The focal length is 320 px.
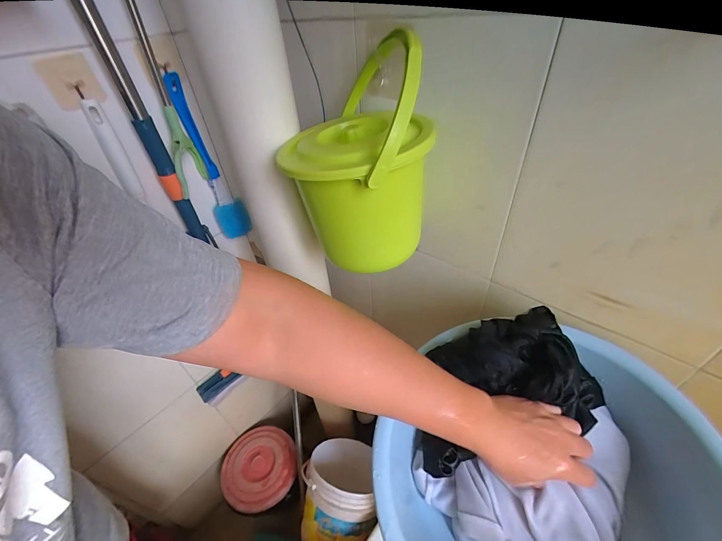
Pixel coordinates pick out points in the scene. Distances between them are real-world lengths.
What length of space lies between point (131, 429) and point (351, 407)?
65.8cm

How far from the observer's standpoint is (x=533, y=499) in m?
0.37

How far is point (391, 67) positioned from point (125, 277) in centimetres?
35.7

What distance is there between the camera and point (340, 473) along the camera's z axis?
0.85 meters

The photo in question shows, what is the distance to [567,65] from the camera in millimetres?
308

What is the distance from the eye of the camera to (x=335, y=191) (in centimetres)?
35.0

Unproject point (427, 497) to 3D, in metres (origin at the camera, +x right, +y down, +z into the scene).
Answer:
(0.084, 0.291, 0.409)

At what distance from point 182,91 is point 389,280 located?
1.600 feet

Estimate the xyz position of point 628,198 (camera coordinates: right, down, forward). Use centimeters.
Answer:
(28.7, -7.8, 34.4)

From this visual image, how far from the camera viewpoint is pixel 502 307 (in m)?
0.51

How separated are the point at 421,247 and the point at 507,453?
33.5cm

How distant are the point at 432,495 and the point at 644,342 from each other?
1.062ft

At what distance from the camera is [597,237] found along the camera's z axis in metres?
0.37

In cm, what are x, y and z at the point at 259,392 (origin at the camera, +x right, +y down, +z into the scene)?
(-29.5, 35.2, 92.6)

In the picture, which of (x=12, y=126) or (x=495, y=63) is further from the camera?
(x=495, y=63)

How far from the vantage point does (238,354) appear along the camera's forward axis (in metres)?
0.26

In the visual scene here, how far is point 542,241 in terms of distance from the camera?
41.6 centimetres

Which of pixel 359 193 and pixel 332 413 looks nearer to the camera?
pixel 359 193

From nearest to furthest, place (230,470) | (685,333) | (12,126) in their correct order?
(12,126) < (685,333) < (230,470)

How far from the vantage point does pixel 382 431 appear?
1.239ft

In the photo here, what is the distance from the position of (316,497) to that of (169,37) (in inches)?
36.52

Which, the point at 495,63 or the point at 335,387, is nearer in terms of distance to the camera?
the point at 335,387

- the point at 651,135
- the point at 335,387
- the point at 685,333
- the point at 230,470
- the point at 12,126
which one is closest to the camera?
the point at 12,126
